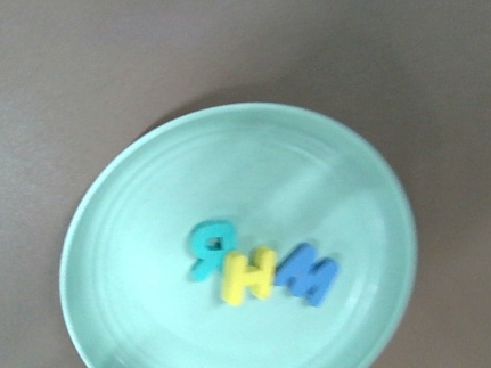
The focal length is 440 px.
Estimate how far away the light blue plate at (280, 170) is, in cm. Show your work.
True span: about 19.6 cm
Edges: (65, 241), (413, 275)
Span in pixels = sqrt((413 - 65)^2 + (275 - 241)^2) = 350 px
Distance = focal length * true span / span in pixels = 440 * 19.6 / 350 = 24.6 cm
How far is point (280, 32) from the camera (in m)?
0.221
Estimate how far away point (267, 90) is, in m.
0.231
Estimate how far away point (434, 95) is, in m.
0.247
